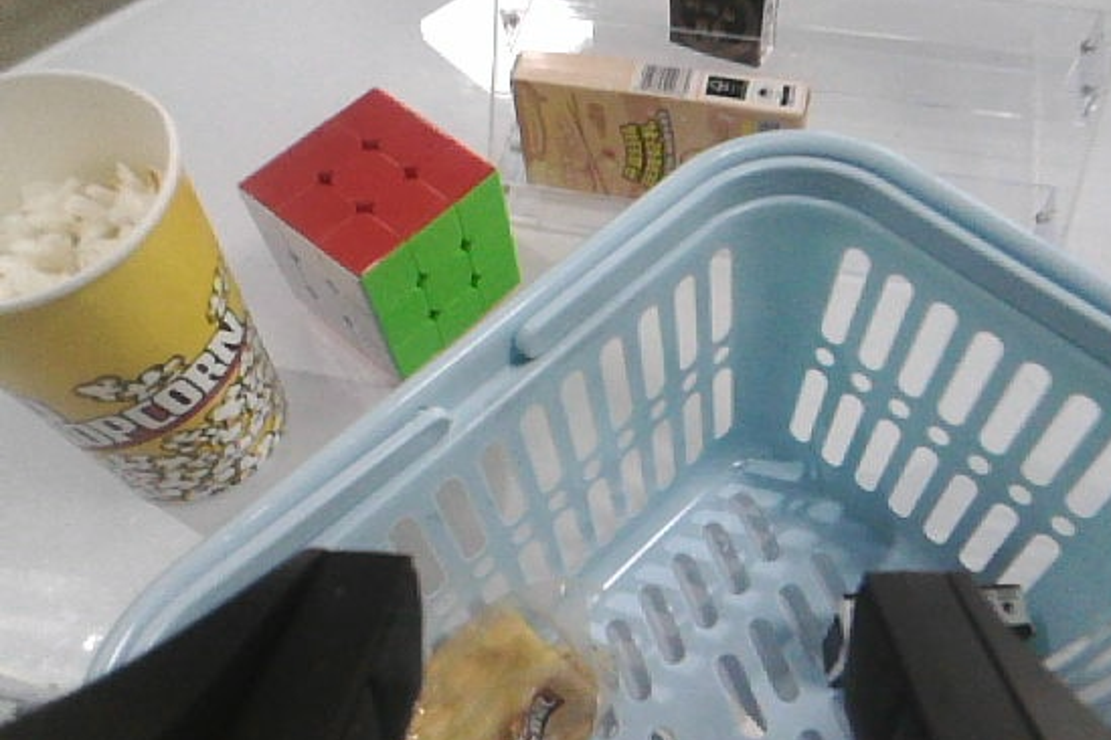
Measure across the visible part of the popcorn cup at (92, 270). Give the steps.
Actual span ~ 20.3 cm
Endpoints: (11, 75), (191, 504)
Apparent span = sqrt((191 - 11)**2 + (504 - 75)**2) = 465 px
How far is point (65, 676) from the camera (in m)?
0.447
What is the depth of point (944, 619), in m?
0.100
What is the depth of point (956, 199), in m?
0.339
